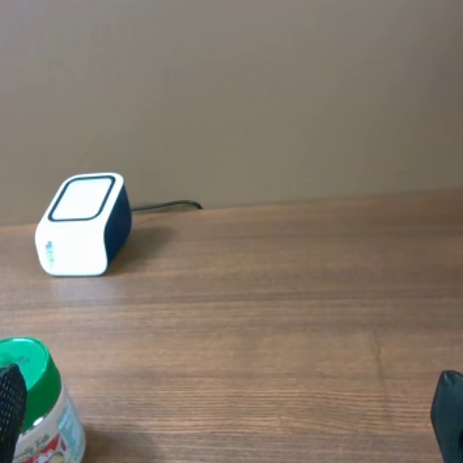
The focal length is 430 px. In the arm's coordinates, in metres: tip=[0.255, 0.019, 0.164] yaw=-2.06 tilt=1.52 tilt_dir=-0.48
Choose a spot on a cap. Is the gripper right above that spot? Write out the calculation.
Cap: at (25, 352)
Where the gripper would land: below the picture
Offset right in the picture ~ -0.138 m
Offset up in the picture ~ 0.127 m
Picture right, in the arm's axes = (cos(yaw), sin(yaw)) = (cos(-2.06), sin(-2.06)) = (-0.470, -0.883)
Picture up, in the arm's axes = (-sin(yaw), cos(yaw)) = (0.883, -0.470)
Move = offset right * picture right + offset up * picture up = -0.138 * (-0.470, -0.883) + 0.127 * (0.883, -0.470) = (0.177, 0.062) m
Target = tip + move = (0.255, 0.019) + (0.177, 0.062) = (0.432, 0.081) m
Length of the move = sqrt(0.177**2 + 0.062**2) = 0.188 m
Lined up (within 0.02 m)? 0.188 >= 0.02, so no
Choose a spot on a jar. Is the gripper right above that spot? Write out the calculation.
Jar: at (51, 438)
Where the gripper would land: below the picture
Offset right in the picture ~ -0.117 m
Offset up in the picture ~ 0.091 m
Picture right, in the arm's axes = (cos(yaw), sin(yaw)) = (cos(-2.06), sin(-2.06)) = (-0.470, -0.883)
Picture up, in the arm's axes = (-sin(yaw), cos(yaw)) = (0.883, -0.470)
Move = offset right * picture right + offset up * picture up = -0.117 * (-0.470, -0.883) + 0.091 * (0.883, -0.470) = (0.135, 0.061) m
Target = tip + move = (0.255, 0.019) + (0.135, 0.061) = (0.390, 0.080) m
Length of the move = sqrt(0.135**2 + 0.061**2) = 0.148 m
Lined up (within 0.02 m)? 0.148 >= 0.02, so no
